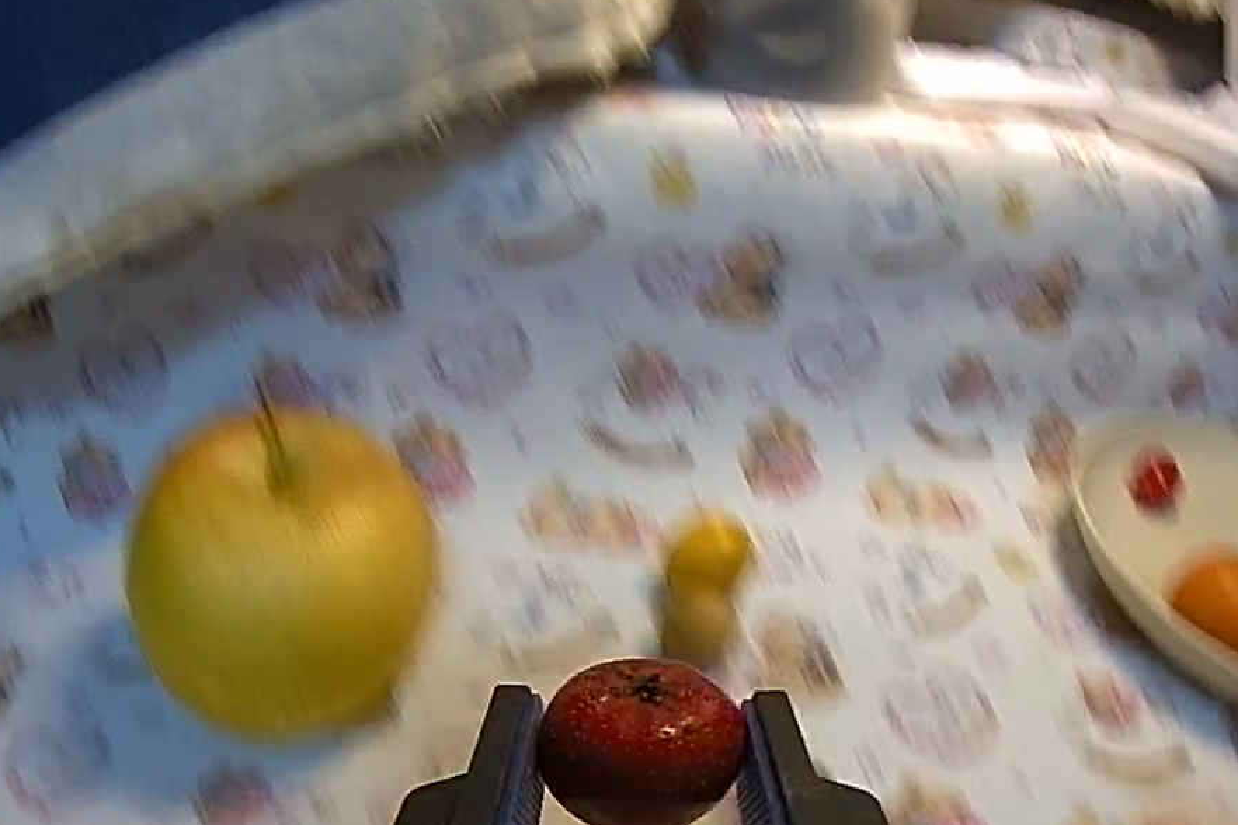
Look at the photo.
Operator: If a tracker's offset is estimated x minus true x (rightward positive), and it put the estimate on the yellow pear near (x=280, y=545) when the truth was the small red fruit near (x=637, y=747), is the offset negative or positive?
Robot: negative
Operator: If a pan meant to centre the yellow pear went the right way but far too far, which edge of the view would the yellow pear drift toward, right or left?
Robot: right
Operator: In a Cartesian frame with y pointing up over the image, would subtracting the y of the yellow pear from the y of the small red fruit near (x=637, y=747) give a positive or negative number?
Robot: negative
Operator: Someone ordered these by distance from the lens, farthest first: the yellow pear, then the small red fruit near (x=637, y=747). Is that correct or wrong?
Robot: correct
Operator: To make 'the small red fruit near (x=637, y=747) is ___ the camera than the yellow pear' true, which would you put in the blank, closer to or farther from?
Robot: closer to
